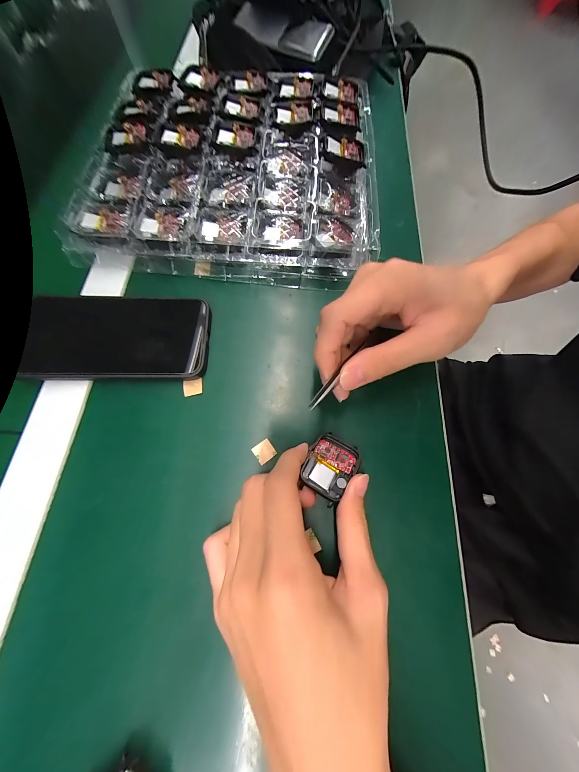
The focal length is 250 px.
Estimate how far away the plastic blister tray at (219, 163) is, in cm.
26.6
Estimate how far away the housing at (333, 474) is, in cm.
18.9
